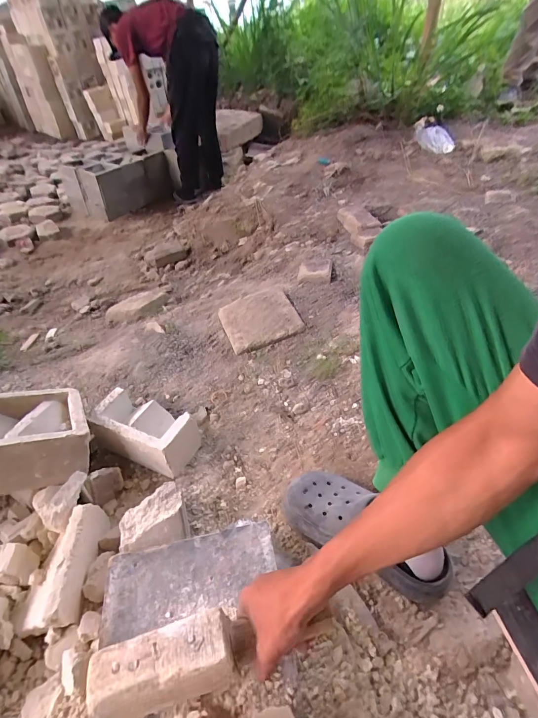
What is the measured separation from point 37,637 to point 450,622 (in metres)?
0.598

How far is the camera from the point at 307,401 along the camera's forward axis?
0.839 m

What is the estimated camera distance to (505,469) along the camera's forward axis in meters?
0.316

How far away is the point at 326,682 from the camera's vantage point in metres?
0.459

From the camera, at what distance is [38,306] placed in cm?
165.2

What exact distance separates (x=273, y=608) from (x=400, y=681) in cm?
25.2

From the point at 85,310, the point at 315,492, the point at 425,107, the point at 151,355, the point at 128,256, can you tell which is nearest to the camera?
the point at 315,492

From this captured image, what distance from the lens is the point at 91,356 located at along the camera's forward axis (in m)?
1.045

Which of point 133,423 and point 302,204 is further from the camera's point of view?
point 302,204

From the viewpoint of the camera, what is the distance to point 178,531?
1.914ft

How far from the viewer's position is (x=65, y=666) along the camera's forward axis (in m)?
0.488

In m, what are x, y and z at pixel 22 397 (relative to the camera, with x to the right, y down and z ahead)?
(-0.487, 0.077, 0.730)

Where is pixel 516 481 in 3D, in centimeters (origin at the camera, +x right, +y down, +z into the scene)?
(21.2, 10.5, 31.6)

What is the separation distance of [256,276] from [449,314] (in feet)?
3.268

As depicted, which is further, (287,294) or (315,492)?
(287,294)

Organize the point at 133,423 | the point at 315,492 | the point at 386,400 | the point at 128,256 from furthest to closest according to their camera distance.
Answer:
1. the point at 128,256
2. the point at 133,423
3. the point at 315,492
4. the point at 386,400

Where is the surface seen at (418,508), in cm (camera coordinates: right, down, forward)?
(13.9, 13.9, 34.3)

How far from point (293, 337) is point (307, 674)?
680mm

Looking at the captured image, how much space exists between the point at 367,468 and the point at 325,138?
1995 millimetres

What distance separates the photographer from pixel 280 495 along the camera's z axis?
26.82 inches

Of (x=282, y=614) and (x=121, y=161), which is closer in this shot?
(x=282, y=614)

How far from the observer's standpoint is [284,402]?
2.770 ft

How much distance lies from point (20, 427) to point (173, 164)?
2.226m
